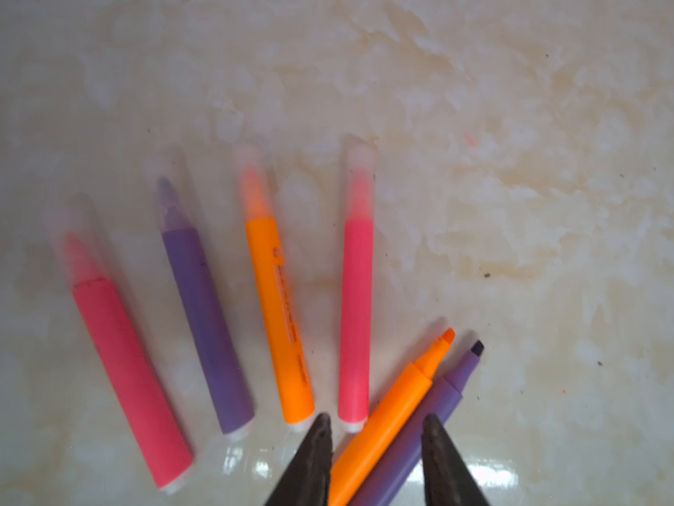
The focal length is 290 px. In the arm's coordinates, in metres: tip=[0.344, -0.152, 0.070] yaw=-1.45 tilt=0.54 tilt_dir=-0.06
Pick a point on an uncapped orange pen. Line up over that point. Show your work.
Uncapped orange pen: at (393, 410)
Spot straight below the gripper: (361, 380)
Error right in the picture ≈ 0.015 m
Error up in the picture ≈ -0.014 m
Picture right, in the arm's axes = (cos(yaw), sin(yaw)) = (cos(-1.45), sin(-1.45)) = (0.121, -0.993)
Picture up, in the arm's axes = (-sin(yaw), cos(yaw)) = (0.993, 0.121)
Move = error right × picture right + error up × picture up = 0.015 × (0.121, -0.993) + (-0.014) × (0.993, 0.121) = (-0.012, -0.017) m
New position = tip + move = (0.344, -0.152) + (-0.012, -0.017) = (0.332, -0.169) m
Distance to move = √((-0.012)² + (-0.017)²) = 0.021 m
Already lined up (within 0.02 m)? 0.021 ≥ 0.02, so no
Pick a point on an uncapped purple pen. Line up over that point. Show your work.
Uncapped purple pen: at (404, 451)
Spot straight below the gripper: (361, 380)
Error right in the picture ≈ 0.021 m
Error up in the picture ≈ -0.033 m
Picture right, in the arm's axes = (cos(yaw), sin(yaw)) = (cos(-1.45), sin(-1.45)) = (0.121, -0.993)
Picture up, in the arm's axes = (-sin(yaw), cos(yaw)) = (0.993, 0.121)
Move = error right × picture right + error up × picture up = 0.021 × (0.121, -0.993) + (-0.033) × (0.993, 0.121) = (-0.030, -0.025) m
New position = tip + move = (0.344, -0.152) + (-0.030, -0.025) = (0.314, -0.177) m
Distance to move = √((-0.030)² + (-0.025)²) = 0.039 m
Already lined up (within 0.02 m)? 0.039 ≥ 0.02, so no
